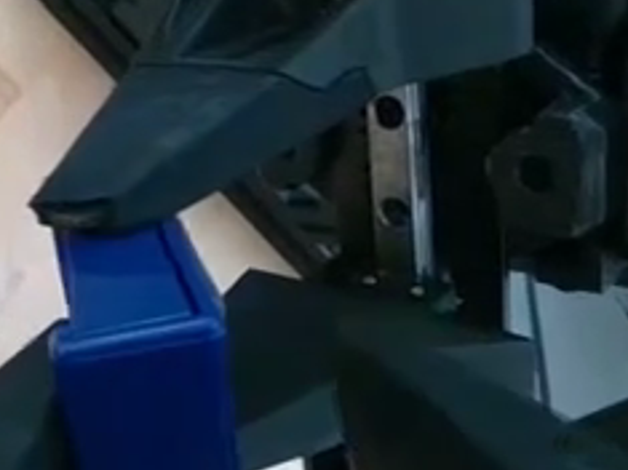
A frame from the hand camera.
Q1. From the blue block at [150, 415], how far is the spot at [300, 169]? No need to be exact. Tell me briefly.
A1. Around 99 millimetres, point to point.

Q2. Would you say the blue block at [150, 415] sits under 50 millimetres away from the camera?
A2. No

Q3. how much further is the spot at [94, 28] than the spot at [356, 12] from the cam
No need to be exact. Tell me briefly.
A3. Around 294 millimetres, I think.

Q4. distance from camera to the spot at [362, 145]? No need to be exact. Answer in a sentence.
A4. The camera is 168 millimetres from the spot at [362, 145].

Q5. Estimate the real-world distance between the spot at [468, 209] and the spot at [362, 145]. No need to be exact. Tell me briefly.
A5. Looks like 22 millimetres.

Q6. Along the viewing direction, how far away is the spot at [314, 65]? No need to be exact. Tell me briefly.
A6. 123 millimetres.

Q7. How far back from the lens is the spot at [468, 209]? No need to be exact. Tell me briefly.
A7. About 167 millimetres from the camera.

